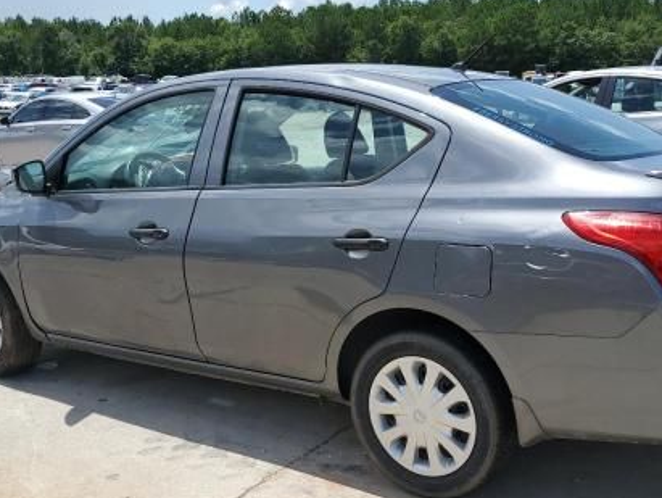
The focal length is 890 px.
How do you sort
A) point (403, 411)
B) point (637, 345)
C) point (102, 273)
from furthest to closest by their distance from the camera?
1. point (102, 273)
2. point (403, 411)
3. point (637, 345)

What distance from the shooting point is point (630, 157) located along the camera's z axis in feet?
11.3

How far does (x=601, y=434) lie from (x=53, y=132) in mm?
13590

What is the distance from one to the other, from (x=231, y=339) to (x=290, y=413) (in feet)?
2.42

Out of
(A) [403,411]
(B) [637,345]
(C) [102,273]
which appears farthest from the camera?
(C) [102,273]

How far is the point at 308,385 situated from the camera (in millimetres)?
3795

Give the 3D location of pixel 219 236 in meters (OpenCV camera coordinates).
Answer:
(-0.48, -0.05, 3.91)

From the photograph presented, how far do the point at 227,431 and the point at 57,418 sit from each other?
93cm

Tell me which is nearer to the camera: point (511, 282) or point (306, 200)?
point (511, 282)

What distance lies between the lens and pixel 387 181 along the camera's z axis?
351 centimetres

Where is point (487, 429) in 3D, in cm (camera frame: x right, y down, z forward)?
(58, 67, 324)

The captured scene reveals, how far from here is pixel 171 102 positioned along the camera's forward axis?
4.35 m

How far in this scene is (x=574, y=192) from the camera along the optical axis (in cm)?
307

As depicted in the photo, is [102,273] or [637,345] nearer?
[637,345]

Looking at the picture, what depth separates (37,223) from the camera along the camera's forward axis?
15.5 ft

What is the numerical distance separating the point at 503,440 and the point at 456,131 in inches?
46.5

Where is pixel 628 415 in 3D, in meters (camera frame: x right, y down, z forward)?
(1.02, 0.56, 2.97)

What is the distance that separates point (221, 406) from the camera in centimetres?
461

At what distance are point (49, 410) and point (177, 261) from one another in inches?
49.9

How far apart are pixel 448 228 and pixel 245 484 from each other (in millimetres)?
1417

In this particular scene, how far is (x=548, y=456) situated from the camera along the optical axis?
3.85 meters

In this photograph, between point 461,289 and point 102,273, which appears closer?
point 461,289

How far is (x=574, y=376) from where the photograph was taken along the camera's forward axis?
3.03m
